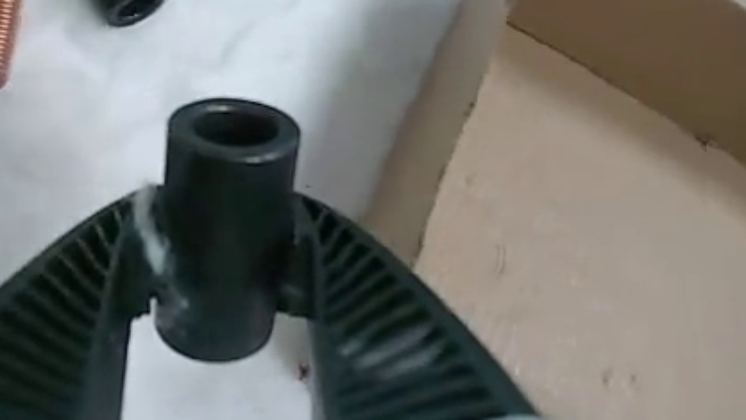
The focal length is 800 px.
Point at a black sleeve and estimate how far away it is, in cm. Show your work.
Location: (228, 210)
Endpoints: (205, 362), (220, 99)
Size in pixels = √((220 - 205)² + (362 - 99)²) = 263 px
Physical size ≈ 4.2 cm
Depth = focal length × physical size / size in pixels = 800 × 4.2 / 263 = 12.8 cm
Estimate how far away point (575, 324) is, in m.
0.242
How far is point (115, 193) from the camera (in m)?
0.213
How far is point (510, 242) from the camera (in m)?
0.248
